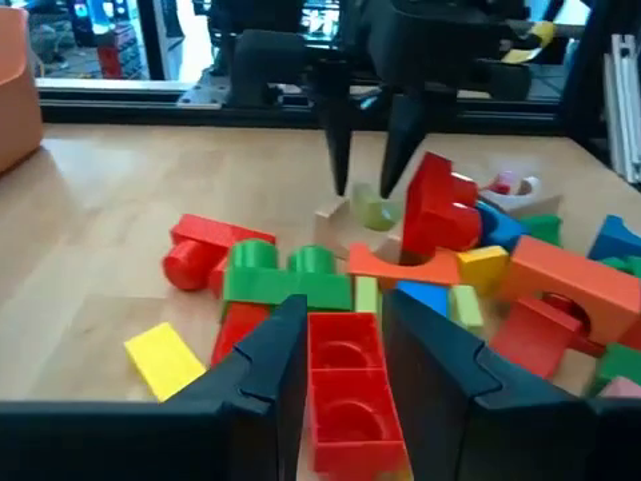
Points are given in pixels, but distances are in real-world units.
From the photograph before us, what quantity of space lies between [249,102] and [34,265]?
0.290 metres

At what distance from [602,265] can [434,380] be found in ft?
0.673

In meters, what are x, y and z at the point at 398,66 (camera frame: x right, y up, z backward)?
(0.037, 0.084, -0.211)

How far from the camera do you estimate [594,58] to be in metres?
0.444

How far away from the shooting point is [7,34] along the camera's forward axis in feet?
1.255

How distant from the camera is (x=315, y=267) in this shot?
0.222 metres

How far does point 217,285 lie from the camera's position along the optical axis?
23.9 cm

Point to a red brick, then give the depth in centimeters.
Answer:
(345, 381), 16.7 centimeters

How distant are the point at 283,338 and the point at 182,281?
0.612ft

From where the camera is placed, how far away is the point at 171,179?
1.233 feet

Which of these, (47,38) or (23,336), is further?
(47,38)

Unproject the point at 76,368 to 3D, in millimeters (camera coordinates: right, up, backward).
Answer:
(-121, -63, -207)

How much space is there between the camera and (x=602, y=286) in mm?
219

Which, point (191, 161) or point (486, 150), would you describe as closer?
point (191, 161)

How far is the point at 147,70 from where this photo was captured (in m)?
3.278

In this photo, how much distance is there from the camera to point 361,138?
0.468 metres

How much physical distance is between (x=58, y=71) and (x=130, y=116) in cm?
346.4

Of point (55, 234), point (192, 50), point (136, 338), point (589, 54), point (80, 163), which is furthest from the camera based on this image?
point (192, 50)
